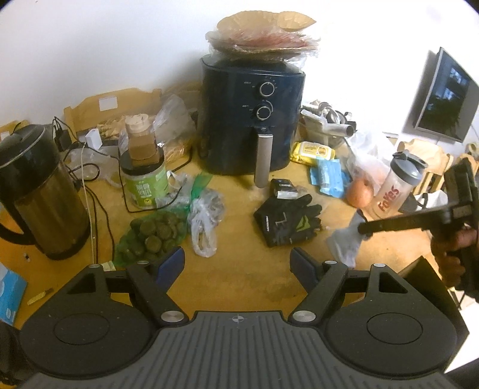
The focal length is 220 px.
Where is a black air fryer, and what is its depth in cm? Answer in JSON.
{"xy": [248, 114], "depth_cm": 43.1}
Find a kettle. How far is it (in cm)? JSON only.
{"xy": [47, 219], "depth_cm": 28.7}
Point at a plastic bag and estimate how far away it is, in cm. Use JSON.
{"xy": [173, 126], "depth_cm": 61.2}
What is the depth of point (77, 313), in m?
0.048
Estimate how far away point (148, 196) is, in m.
0.433
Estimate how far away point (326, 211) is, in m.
0.496
